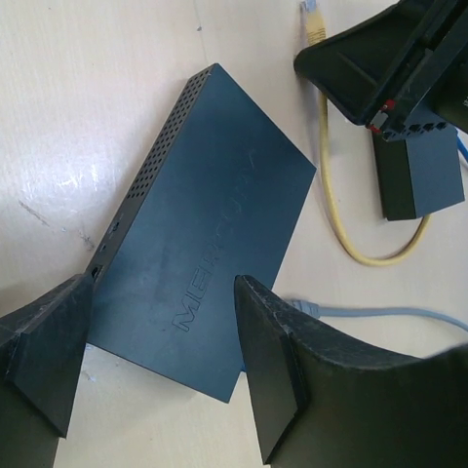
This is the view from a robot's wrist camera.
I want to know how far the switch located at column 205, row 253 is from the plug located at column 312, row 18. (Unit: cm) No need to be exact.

21 cm

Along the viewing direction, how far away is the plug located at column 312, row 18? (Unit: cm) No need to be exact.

28 cm

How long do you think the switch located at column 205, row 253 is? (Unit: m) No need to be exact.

0.15 m

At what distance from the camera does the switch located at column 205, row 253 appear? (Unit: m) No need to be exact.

0.20 m

